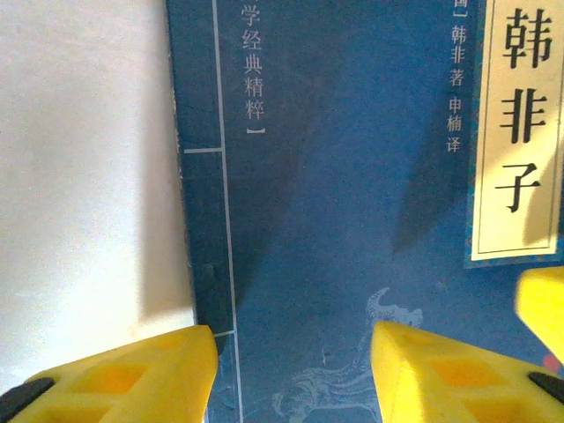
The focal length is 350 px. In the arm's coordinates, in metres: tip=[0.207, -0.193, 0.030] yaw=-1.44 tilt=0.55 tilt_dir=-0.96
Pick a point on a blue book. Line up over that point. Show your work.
Blue book: at (335, 221)
Spot straight below the gripper: (281, 333)
Error right in the image ≈ 0.016 m
Error up in the image ≈ 0.031 m
Image right, in the arm's axes = (cos(yaw), sin(yaw)) = (cos(-1.44), sin(-1.44)) = (0.130, -0.991)
Image up, in the arm's axes = (-sin(yaw), cos(yaw)) = (0.991, 0.130)
Move = error right * image right + error up * image up = 0.016 * (0.130, -0.991) + 0.031 * (0.991, 0.130) = (0.033, -0.012) m
Target = tip + move = (0.207, -0.193) + (0.033, -0.012) = (0.240, -0.205) m
Length of the move = sqrt(0.033^2 + (-0.012)^2) = 0.035 m
Lined up before the move (within 0.02 m)? 0.035 >= 0.02, so no
